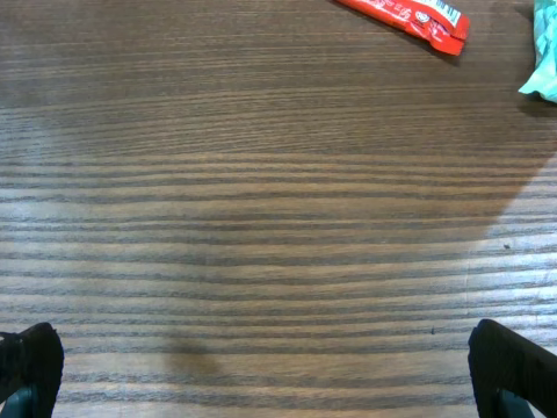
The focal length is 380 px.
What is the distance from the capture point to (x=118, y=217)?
170 millimetres

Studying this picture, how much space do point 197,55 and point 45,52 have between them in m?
0.08

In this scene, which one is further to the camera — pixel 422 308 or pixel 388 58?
pixel 388 58

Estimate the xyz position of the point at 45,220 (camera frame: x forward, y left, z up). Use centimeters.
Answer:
(16.7, 10.4, -0.5)

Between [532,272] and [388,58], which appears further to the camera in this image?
[388,58]

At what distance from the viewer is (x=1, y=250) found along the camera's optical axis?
16.1cm

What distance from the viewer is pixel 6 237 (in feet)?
0.53

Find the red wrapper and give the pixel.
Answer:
(404, 14)

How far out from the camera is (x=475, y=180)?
195 millimetres

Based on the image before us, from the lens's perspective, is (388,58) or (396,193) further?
(388,58)

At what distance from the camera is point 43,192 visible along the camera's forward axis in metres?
0.17

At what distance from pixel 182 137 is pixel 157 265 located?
63 millimetres

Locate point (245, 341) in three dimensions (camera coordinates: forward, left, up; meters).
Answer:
(0.163, 0.014, -0.057)

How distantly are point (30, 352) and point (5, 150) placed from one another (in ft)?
0.44

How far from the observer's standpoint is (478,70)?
0.701 ft

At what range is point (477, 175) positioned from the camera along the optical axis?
0.641 feet

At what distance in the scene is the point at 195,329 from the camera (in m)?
0.16

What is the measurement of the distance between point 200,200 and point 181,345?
0.212 ft
